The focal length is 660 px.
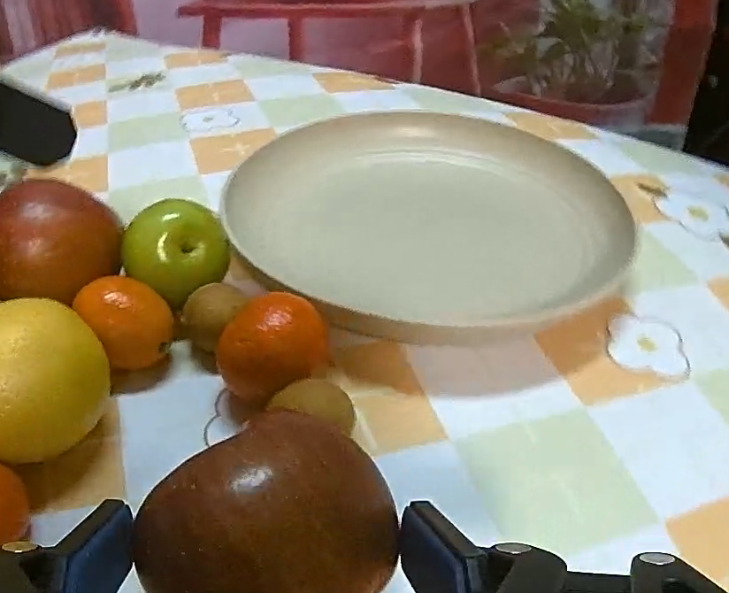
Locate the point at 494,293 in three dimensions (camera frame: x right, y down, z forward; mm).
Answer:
(57, -2, 286)

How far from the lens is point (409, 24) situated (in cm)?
97.6

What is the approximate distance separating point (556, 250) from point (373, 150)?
124 mm

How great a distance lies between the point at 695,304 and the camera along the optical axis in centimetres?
29.1

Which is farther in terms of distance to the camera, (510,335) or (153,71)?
(153,71)

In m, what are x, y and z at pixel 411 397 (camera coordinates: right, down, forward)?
(0.018, 0.037, 0.242)

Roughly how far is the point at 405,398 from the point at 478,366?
0.111 ft

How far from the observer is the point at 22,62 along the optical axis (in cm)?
60.1

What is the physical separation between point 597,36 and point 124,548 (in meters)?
1.174

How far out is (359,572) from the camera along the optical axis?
11.9cm

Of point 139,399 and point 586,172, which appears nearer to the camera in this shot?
point 139,399

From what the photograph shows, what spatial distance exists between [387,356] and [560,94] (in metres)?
1.007

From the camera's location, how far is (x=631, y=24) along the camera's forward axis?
105.7cm

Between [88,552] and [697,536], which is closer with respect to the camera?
[88,552]

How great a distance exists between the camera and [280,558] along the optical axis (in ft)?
0.362

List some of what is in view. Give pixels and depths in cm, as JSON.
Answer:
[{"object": "round beige plate", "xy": [427, 223], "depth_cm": 32.8}]

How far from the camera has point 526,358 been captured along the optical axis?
259 mm

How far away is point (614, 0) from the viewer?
102.3cm
